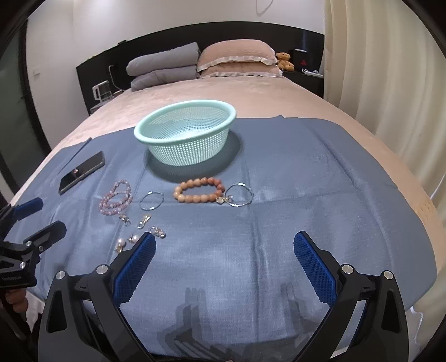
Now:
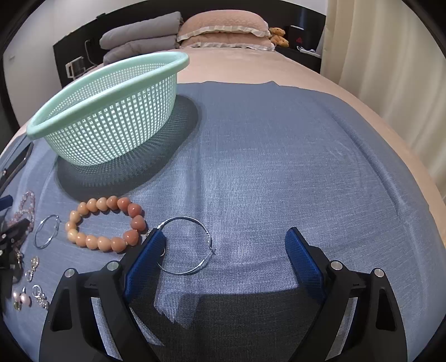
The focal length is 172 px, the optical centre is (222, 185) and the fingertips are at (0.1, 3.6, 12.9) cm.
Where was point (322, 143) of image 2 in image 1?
[308, 153]
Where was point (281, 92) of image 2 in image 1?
[287, 123]
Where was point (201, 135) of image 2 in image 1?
[244, 151]
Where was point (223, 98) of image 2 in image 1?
[251, 131]
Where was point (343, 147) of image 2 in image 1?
[321, 154]
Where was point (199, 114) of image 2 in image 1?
[240, 140]
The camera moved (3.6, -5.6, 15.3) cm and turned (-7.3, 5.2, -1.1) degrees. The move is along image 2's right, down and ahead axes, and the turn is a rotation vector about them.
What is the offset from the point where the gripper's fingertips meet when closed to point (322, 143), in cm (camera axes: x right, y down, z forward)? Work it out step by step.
Match in image 1: (308, 153)
Lens distortion: too large to triangulate
Depth by eye ≈ 16.4 cm
Right of the camera ≈ 11.2 cm
Down from the camera ≈ -4.7 cm
From the fingertips = (right, down, depth) - fingertips = (11.2, -4.7, 16.4) - (0.1, 3.6, 12.9) = (11.1, -8.3, 3.5) cm
If I closed now, would that point be between the fingertips? no
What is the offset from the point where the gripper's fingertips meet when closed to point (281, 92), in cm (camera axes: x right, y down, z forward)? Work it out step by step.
Match in image 1: (287, 123)
Lens distortion: too large to triangulate
Depth by eye ≈ 25.0 cm
Right of the camera ≈ 10.2 cm
Down from the camera ≈ -15.9 cm
From the fingertips = (right, down, depth) - fingertips = (10.2, -15.9, 25.0) - (0.1, 3.6, 12.9) = (10.1, -19.5, 12.1) cm
If I closed now, would that point be between the fingertips? no
